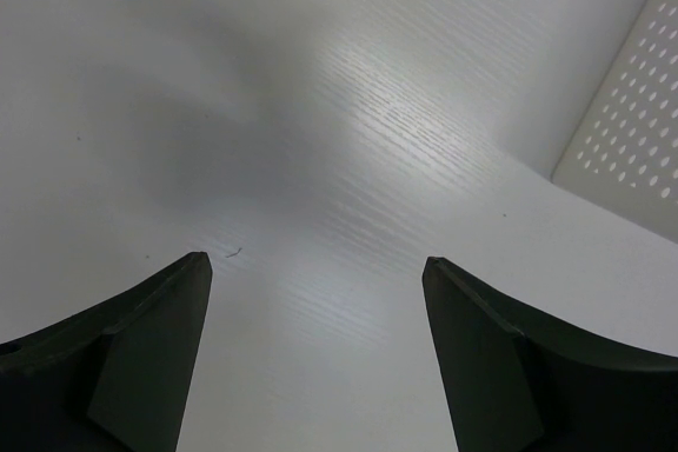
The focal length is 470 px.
[request] If we only count the gripper's forward direction, how far is the white perforated bin near x=633, y=133 from the fingertips?
[reply] About 0.09 meters.
[request] Lateral shift needed to align the end effector with the white perforated bin near x=633, y=133?
[reply] Right 0.15 meters.
